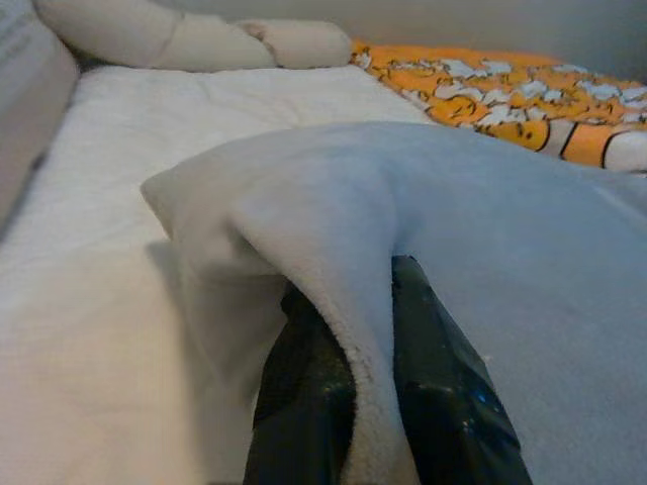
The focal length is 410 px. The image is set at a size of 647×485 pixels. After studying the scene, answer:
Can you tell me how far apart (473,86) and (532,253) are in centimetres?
103.7

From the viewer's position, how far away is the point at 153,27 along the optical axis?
0.929 meters

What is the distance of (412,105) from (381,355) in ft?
3.063

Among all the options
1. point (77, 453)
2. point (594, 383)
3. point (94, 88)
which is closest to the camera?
point (594, 383)

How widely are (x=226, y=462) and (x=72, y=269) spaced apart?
242mm

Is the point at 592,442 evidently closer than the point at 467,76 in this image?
Yes

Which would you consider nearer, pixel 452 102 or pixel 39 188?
pixel 39 188

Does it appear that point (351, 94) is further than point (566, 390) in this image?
Yes

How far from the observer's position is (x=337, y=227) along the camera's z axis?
0.233 ft

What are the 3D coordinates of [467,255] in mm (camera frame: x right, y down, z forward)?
(38, 3, 112)

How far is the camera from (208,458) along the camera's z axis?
0.842 ft

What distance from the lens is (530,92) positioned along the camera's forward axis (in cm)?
104.0

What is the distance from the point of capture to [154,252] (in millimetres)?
414

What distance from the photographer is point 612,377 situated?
0.091 meters

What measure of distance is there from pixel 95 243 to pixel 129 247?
0.116ft

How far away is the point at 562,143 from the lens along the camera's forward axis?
2.205 ft

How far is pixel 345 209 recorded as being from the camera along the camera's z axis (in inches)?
3.05

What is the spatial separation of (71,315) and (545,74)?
4.430ft

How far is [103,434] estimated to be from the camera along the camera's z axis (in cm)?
26.1

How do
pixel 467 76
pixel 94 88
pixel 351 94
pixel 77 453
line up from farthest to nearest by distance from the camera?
pixel 467 76 > pixel 351 94 > pixel 94 88 > pixel 77 453

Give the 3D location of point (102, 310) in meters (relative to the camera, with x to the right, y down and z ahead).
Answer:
(-0.188, 0.054, 0.344)

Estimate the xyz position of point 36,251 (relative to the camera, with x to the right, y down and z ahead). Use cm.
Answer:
(-28.0, 0.5, 39.7)

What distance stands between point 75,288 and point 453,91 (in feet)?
2.920
